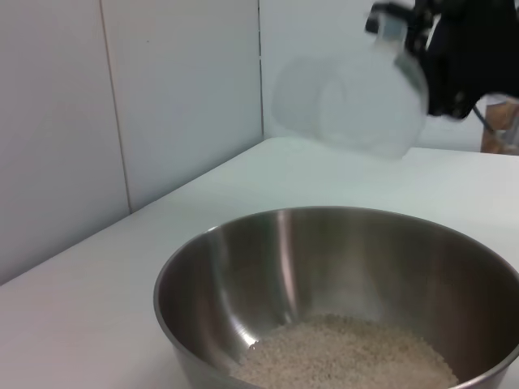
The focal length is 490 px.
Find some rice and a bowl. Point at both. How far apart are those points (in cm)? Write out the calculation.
Rice: pixel (328, 352), depth ≈ 36.8 cm
Bowl: pixel (262, 271), depth ≈ 39.8 cm
Difference across the image ≈ 7.3 cm
Depth difference = 39.8 - 36.8 = 3.0 cm
Total distance = sqrt(difference across the image^2 + depth difference^2) = sqrt(7.3^2 + 3.0^2) = 7.9 cm
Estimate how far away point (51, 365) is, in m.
0.379
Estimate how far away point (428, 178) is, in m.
0.712
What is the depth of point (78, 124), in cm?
56.5
